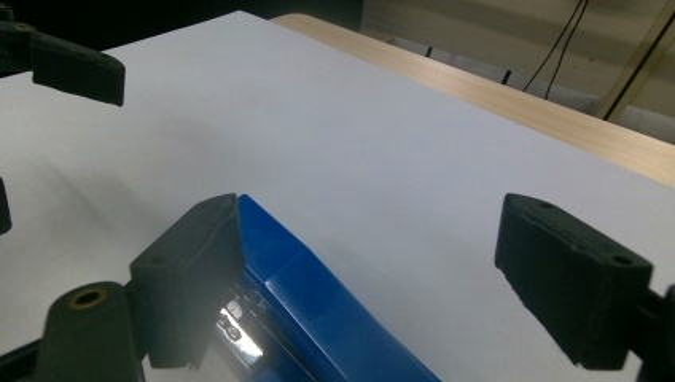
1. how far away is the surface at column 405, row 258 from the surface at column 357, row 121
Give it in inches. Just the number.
5.4
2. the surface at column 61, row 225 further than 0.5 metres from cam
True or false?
false
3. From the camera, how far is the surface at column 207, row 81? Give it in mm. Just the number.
338
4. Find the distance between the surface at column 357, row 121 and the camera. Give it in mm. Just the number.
290
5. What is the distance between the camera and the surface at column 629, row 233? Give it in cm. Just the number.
20.9
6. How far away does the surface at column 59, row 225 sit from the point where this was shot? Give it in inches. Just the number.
8.2
